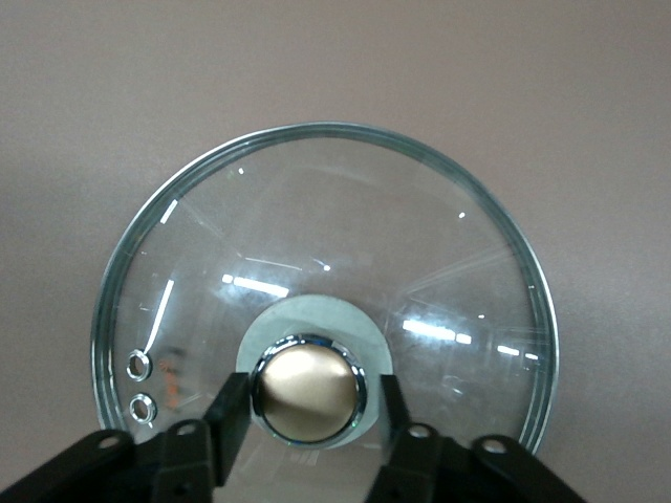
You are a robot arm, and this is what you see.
What is the two-direction offset between the gripper axis and the lid seen at (x=346, y=232)? Spell it out.
One centimetre to the right, then seven centimetres up

tcp to the lid seen at (x=346, y=232) along the approach axis, how far
Spell it out.
Six centimetres

